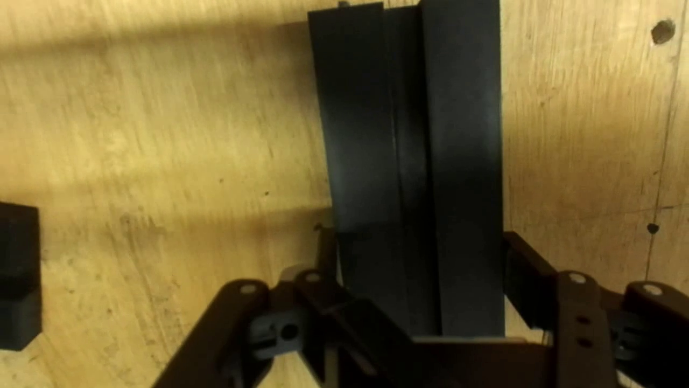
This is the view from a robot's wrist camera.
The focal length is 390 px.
1. Determine whether point (243, 311) is positioned farther from the camera than point (478, 204). True or false?
False.
2. What's the depth to point (203, 202) in m? Number only.
0.176
3. What depth would a depth sensor at the camera report for point (316, 117) in m? Number only.
0.167
4. Estimate the camera's range to point (25, 138). Measure in m. Number only.
0.163
